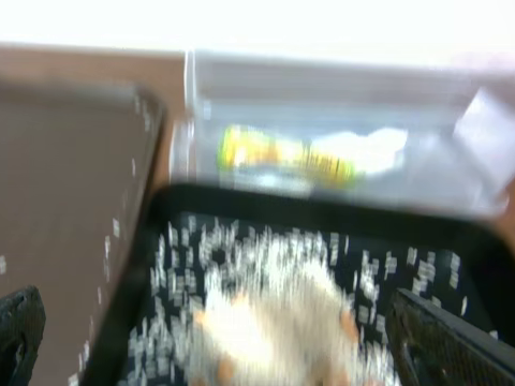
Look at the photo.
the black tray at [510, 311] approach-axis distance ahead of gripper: 11.0 centimeters
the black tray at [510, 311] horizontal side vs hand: right
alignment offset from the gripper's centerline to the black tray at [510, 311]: right 20.5 centimeters, down 10.2 centimeters
